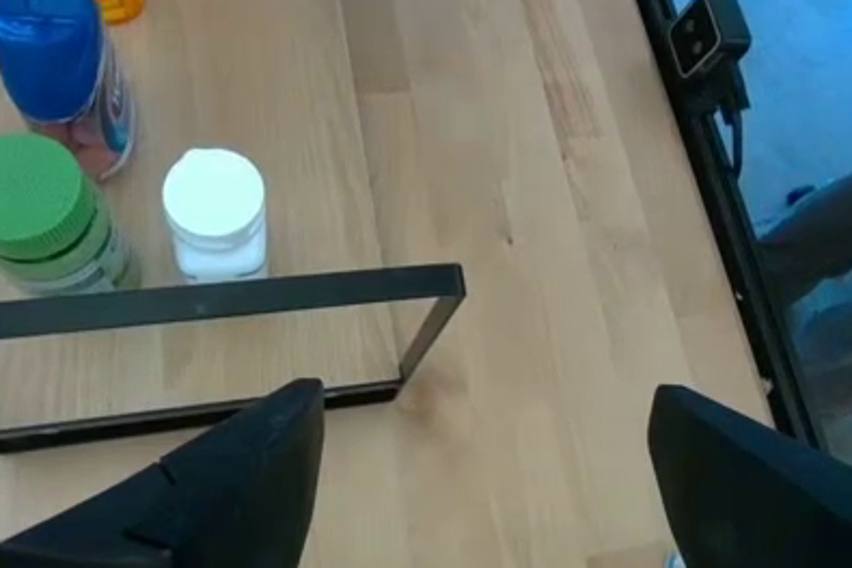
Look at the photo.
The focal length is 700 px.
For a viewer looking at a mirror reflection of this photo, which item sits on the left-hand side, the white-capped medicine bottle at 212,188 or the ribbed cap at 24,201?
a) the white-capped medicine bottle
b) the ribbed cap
a) the white-capped medicine bottle
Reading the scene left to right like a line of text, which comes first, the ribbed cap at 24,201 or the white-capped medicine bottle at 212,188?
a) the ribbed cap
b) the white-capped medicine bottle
a) the ribbed cap
